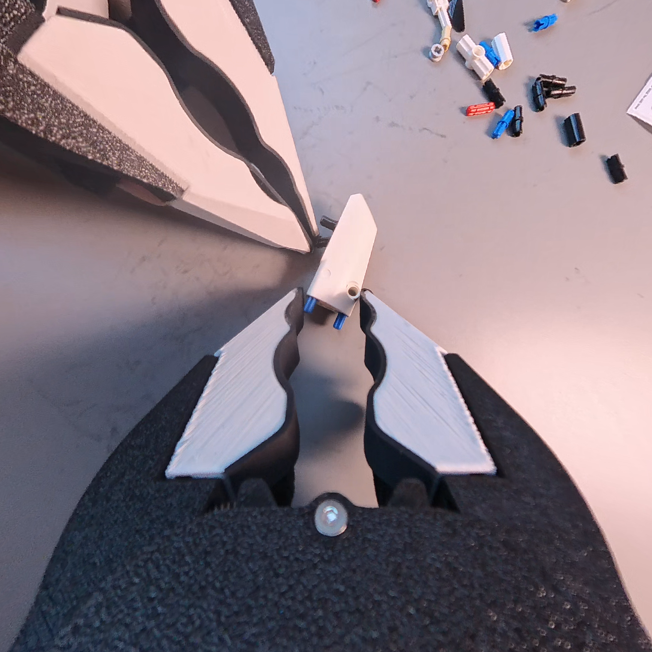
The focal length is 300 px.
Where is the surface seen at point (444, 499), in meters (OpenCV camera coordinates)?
(0.025, 0.036, 0.062)

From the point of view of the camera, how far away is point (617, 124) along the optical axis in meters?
0.17

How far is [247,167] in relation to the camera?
110 mm

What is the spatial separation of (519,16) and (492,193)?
0.11 m

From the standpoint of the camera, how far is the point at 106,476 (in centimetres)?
6.3

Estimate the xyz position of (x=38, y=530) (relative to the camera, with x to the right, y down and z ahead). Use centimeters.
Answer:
(-12.8, 9.1, 13.9)

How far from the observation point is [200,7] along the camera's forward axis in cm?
9.1

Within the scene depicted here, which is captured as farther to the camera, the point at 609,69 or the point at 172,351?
the point at 609,69

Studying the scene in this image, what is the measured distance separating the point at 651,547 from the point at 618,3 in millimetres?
319

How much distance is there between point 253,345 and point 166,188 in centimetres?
5.4

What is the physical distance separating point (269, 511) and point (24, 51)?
110 millimetres

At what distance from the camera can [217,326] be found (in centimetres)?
15.2

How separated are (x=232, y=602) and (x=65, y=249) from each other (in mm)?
173

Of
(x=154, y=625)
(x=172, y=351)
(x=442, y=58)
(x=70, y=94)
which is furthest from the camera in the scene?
(x=442, y=58)

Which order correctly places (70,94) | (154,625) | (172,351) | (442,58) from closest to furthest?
(154,625), (70,94), (172,351), (442,58)

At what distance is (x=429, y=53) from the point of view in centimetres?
17.0

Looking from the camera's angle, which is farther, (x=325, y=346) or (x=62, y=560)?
(x=325, y=346)

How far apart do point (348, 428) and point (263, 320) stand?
76mm

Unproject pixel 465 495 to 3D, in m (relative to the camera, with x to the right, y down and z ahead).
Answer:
(0.027, 0.033, 0.058)

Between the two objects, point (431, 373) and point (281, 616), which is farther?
point (431, 373)

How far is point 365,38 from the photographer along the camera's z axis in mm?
169

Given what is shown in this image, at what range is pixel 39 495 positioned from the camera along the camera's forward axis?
14.0cm

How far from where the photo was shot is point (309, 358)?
0.15 metres
